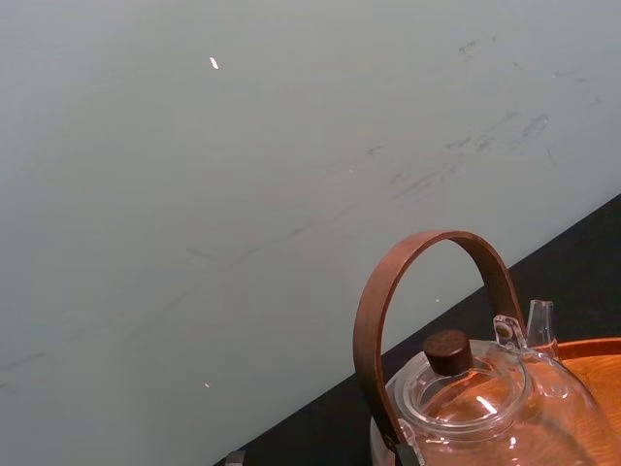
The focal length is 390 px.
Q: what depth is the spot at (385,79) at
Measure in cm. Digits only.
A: 40.0
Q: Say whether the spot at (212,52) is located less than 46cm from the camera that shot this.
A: Yes.
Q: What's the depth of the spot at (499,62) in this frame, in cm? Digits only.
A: 43.1
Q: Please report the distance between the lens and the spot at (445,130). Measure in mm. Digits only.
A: 431
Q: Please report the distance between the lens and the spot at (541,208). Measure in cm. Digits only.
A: 48.4
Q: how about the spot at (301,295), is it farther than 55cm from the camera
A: No.
